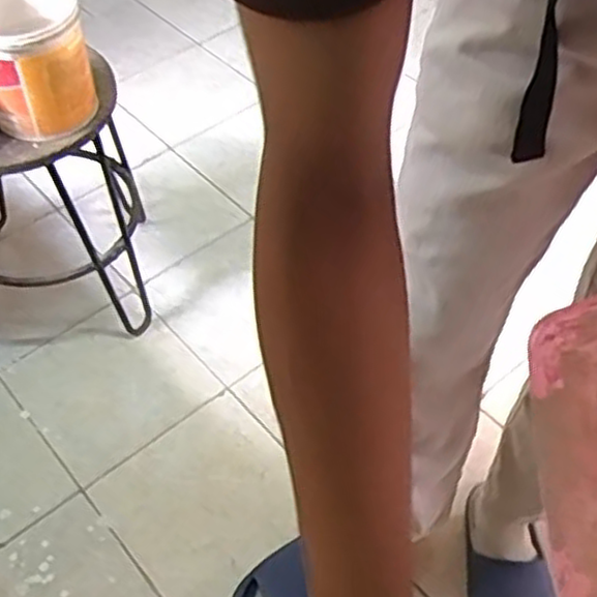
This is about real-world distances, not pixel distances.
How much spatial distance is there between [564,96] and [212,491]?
855mm

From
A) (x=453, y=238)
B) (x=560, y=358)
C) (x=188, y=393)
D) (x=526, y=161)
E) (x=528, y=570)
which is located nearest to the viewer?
(x=560, y=358)

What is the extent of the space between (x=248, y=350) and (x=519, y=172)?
88.0cm

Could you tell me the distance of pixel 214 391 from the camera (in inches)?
53.03

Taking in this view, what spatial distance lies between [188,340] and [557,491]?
1014mm

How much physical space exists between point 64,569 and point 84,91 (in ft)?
2.346

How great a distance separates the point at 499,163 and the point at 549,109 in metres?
0.052

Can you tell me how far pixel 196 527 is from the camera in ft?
3.829

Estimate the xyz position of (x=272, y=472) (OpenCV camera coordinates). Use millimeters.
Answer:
(-44, 289, 1250)

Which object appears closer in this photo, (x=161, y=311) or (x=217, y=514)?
(x=217, y=514)

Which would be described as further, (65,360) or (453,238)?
(65,360)

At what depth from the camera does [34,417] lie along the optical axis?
1.290m

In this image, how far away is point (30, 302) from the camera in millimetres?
1417

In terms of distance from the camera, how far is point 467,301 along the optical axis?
2.217 ft

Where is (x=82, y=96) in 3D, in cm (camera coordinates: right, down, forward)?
(-31.1, -28.9, 107.4)

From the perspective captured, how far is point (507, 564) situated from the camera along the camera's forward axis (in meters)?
1.061

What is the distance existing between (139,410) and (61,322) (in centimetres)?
31.1

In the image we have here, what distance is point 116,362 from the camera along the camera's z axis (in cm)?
137.4

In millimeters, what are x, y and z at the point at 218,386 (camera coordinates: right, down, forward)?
(-145, 159, 1355)

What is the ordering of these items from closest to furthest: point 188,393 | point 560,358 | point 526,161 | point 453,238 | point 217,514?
point 560,358 → point 526,161 → point 453,238 → point 217,514 → point 188,393

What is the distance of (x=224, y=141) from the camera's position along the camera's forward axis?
1.851 meters

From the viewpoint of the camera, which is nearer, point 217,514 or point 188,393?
point 217,514

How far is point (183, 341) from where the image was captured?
1392 mm
